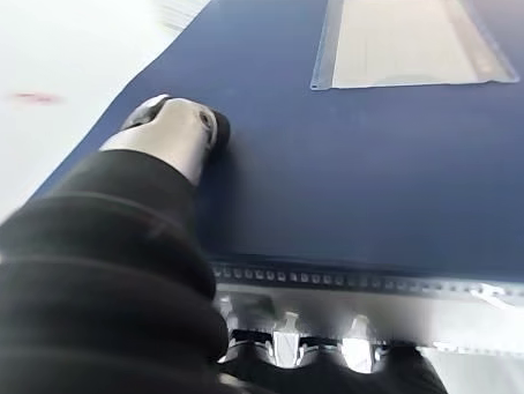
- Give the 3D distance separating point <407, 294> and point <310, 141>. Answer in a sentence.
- The distance from point <407, 294> to point <310, 141> is 4.9 cm.
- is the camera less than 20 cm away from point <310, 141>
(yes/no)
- Yes
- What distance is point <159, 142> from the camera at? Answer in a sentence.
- The distance between the lens and point <159, 142> is 8.1 cm.
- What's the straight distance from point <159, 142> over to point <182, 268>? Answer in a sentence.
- Point <159, 142> and point <182, 268> are 3.0 cm apart.
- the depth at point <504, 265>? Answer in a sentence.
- Point <504, 265> has a depth from the camera of 7.0 cm.
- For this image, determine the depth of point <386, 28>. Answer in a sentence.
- Point <386, 28> lies at roughly 14.8 cm from the camera.
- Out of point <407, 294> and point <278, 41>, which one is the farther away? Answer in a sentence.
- Of point <407, 294> and point <278, 41>, the one farther from the camera is point <278, 41>.
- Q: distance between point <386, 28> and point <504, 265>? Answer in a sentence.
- Going straight from point <386, 28> to point <504, 265> covers 11.6 cm.
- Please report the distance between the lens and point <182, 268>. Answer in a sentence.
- The distance from the camera to point <182, 268> is 6.8 cm.
